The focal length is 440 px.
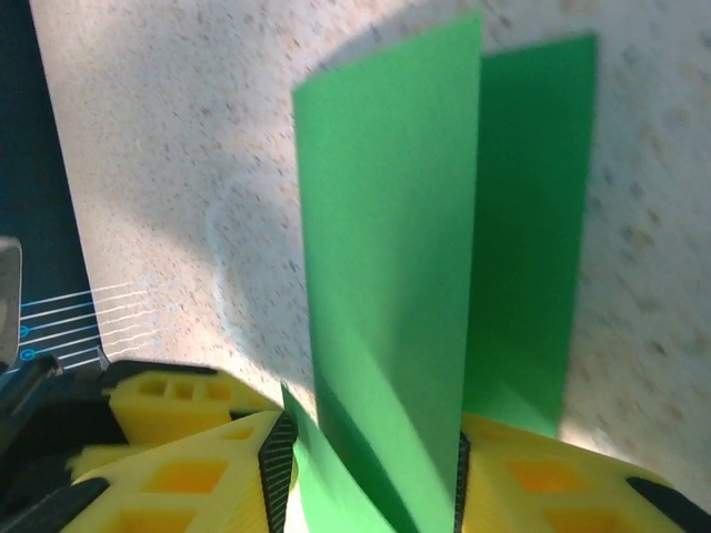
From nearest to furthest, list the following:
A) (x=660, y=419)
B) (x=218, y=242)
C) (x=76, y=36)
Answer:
(x=660, y=419)
(x=218, y=242)
(x=76, y=36)

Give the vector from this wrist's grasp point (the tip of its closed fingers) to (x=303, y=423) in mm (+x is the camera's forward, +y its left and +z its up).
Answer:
(60, 20, -19)

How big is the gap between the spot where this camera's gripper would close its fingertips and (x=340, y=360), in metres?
0.046

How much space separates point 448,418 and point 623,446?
3.8 centimetres

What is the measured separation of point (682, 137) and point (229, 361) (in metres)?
0.230

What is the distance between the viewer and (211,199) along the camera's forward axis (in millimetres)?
219

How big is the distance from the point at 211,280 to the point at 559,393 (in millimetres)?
194

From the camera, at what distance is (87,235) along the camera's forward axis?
0.530m

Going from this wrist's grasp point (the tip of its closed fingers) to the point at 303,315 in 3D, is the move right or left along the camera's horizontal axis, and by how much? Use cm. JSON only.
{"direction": "left", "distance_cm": 2.3}

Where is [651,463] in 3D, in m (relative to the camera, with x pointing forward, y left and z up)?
(0.084, -0.058, -0.038)

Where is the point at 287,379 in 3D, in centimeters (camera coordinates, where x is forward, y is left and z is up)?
(19.7, 3.2, -4.9)

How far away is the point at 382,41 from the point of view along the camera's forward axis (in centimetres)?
11.3

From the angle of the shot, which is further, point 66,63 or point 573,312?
point 66,63

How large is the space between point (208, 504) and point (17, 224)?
0.665 metres

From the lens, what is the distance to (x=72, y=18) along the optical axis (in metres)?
0.360

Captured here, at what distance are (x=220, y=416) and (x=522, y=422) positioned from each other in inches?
3.93

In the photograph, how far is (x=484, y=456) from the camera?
6.8 centimetres

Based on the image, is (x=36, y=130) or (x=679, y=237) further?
(x=36, y=130)

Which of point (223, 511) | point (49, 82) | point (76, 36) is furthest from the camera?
point (49, 82)

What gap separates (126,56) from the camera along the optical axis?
0.902 feet

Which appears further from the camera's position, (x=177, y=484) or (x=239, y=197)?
(x=239, y=197)

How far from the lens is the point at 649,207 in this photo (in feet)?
0.248

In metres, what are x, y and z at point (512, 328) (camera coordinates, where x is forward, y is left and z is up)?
(0.102, -0.036, -0.013)

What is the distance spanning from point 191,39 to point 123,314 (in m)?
0.345

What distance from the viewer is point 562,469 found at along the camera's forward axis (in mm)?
67

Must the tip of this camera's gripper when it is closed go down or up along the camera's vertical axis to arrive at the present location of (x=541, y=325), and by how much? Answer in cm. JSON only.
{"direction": "up", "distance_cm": 2.2}

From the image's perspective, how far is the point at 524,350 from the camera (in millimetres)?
100
